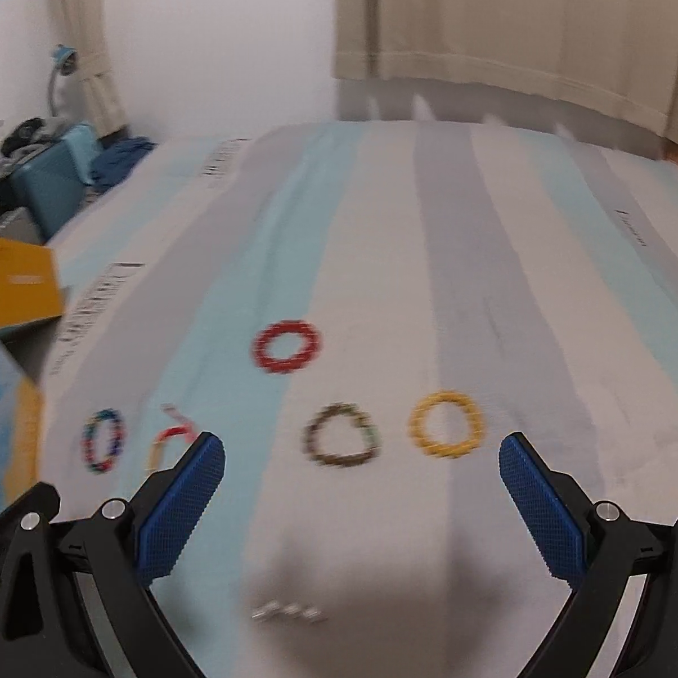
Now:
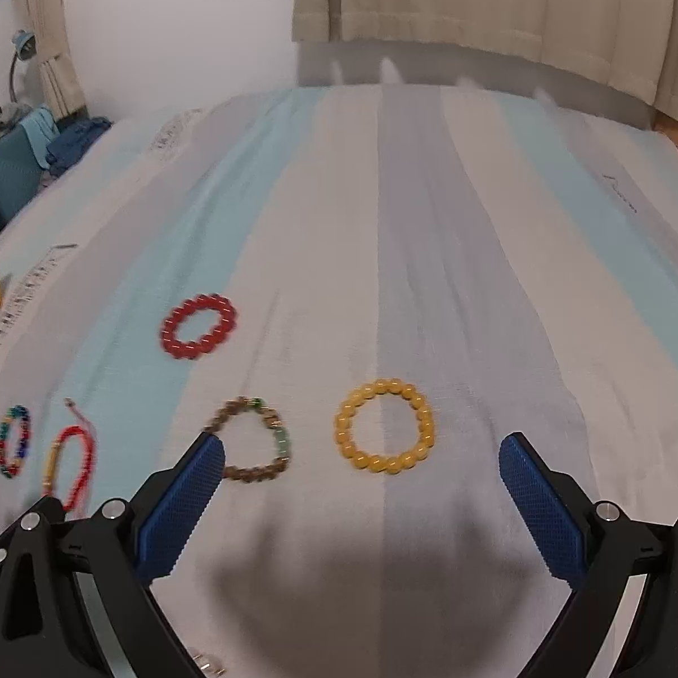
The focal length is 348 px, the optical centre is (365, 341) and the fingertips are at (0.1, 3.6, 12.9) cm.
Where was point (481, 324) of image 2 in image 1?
[514, 348]
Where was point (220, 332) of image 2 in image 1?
[308, 352]
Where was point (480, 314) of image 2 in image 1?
[513, 340]
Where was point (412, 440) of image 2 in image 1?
[466, 434]
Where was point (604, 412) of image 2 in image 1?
[608, 419]
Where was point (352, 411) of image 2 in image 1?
[421, 413]
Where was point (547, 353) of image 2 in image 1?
[564, 371]
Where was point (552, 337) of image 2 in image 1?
[568, 359]
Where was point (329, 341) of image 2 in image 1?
[399, 361]
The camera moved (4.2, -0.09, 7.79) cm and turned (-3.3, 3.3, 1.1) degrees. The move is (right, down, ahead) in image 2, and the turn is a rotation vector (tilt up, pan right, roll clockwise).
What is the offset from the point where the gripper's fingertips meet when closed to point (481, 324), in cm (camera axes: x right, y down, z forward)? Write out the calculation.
In image 1: (514, 348)
Lens distortion: too large to triangulate
Depth ≈ 27.4 cm
Right of the camera ≈ 9.5 cm
Down from the camera ≈ -1.4 cm
From the fingertips = (right, down, depth) - fingertips = (9.5, -1.4, 27.4) - (0.1, 3.6, 12.9) = (9.4, -5.0, 14.5) cm
Between the fingers? no
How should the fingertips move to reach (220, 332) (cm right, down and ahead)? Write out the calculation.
In image 1: (308, 352)
Lens distortion: too large to triangulate
Depth ≈ 26.8 cm
Right of the camera ≈ -11.9 cm
Down from the camera ≈ -0.8 cm
From the fingertips = (right, down, depth) - fingertips = (-11.9, -0.8, 26.8) - (0.1, 3.6, 12.9) = (-12.0, -4.4, 13.9) cm
Between the fingers? no
